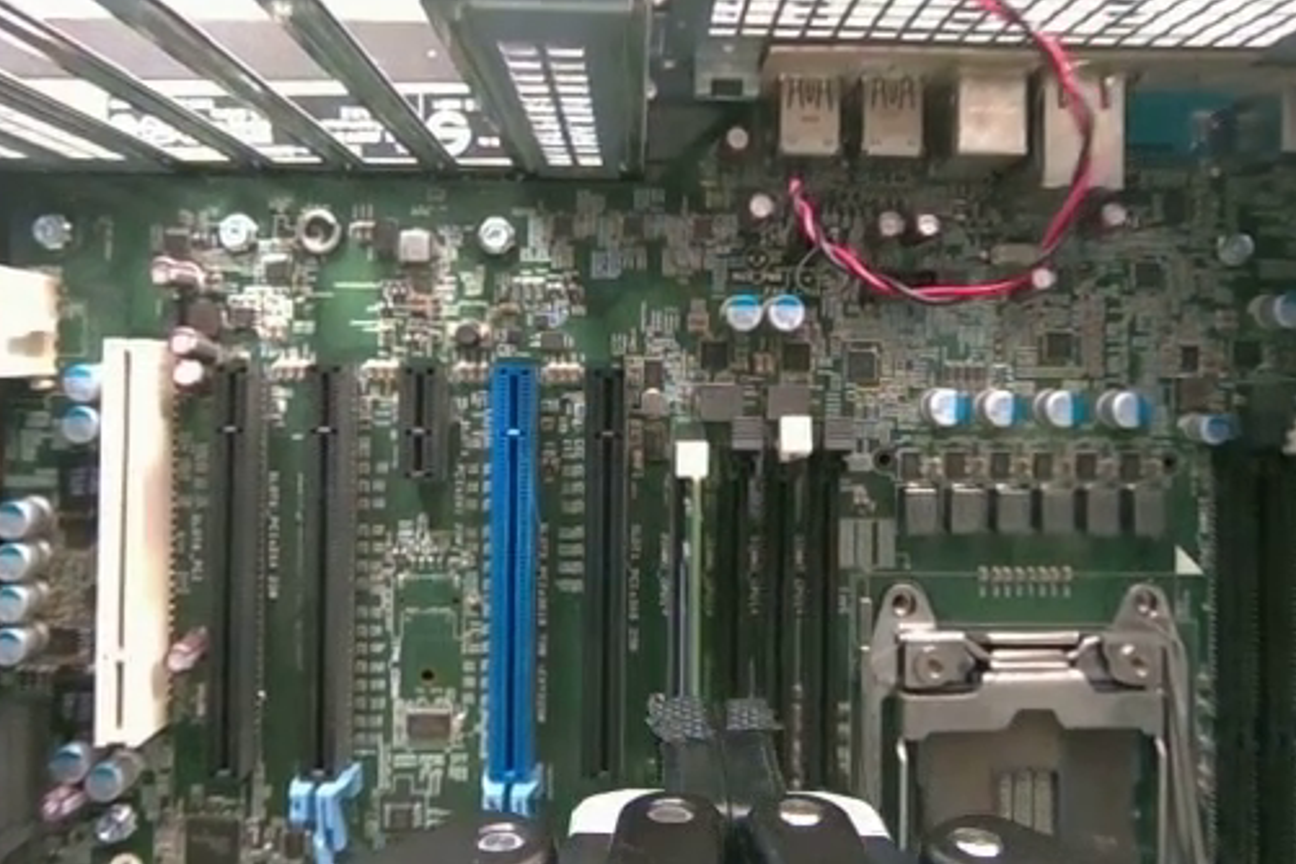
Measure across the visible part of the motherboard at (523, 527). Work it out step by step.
True size ≈ 26.9 cm
Edge pixels: (6, 557), (1214, 487)
Size in the image = √((1214 − 6)² + (557 − 487)²) = 1210 px
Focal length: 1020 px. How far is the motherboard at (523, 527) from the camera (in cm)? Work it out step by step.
Distance from the camera = focal length × true size ÷ size in the image = 1020 × 26.9 ÷ 1210 = 22.7 cm
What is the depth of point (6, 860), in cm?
20.8
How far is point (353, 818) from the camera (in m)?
0.23
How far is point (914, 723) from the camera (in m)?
0.22
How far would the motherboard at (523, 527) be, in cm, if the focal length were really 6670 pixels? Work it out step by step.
Distance from the camera = focal length × true size ÷ size in the image = 6670 × 26.9 ÷ 1210 = 148.3 cm
